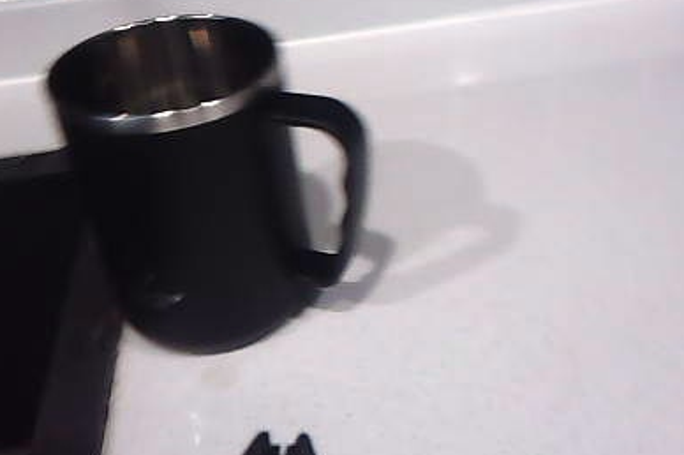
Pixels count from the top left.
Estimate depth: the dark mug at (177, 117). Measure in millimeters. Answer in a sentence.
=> The dark mug at (177, 117) sits 259 millimeters from the camera.
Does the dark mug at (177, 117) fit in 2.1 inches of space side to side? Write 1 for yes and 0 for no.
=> 0
